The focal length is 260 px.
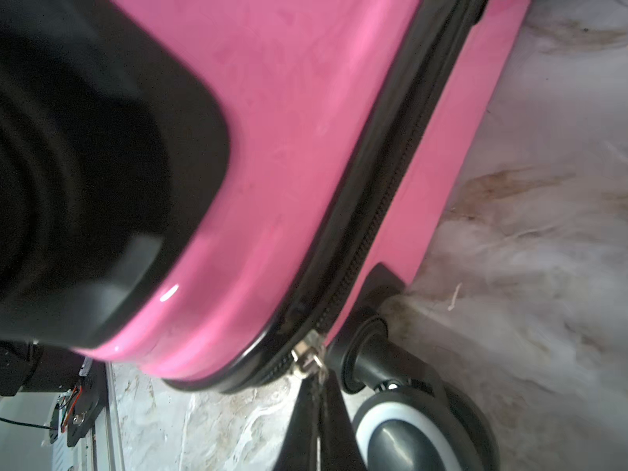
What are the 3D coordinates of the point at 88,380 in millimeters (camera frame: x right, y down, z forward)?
(-320, 191, 383)

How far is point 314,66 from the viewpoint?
63 mm

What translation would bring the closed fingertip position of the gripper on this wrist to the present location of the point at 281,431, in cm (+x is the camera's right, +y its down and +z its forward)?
(-2.6, 8.4, 9.9)

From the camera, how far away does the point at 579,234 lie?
13.9cm

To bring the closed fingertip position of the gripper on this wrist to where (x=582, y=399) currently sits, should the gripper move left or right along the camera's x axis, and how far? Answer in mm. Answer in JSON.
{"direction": "right", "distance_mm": 119}

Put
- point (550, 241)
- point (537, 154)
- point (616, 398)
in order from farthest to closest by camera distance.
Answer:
point (537, 154), point (550, 241), point (616, 398)

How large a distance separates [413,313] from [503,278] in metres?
0.055

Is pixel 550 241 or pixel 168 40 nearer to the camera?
pixel 168 40

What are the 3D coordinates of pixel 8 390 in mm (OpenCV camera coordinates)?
(-396, 188, 351)

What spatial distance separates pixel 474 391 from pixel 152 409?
0.316 meters

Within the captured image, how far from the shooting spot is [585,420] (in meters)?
0.114

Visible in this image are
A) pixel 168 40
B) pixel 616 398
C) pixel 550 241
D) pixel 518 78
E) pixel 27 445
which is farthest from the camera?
pixel 27 445

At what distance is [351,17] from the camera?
0.065m

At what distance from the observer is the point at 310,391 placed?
81mm

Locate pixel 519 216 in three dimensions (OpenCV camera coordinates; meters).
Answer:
(0.126, -0.011, 0.159)

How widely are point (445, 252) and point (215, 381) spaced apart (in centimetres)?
15.4

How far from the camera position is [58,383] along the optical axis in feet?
1.257

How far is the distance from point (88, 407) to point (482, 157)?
1.698 ft

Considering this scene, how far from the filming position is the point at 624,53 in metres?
0.160

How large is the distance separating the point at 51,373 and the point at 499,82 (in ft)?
2.010

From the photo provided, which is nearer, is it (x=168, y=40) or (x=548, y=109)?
(x=168, y=40)

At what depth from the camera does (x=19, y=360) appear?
348 millimetres

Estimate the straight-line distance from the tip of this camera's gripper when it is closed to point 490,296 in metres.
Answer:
0.116

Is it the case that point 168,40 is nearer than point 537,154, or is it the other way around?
point 168,40

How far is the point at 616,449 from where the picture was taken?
10.7 cm

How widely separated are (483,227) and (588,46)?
13.9 cm

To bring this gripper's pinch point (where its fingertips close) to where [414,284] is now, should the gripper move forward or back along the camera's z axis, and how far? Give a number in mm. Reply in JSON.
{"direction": "forward", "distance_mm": 85}
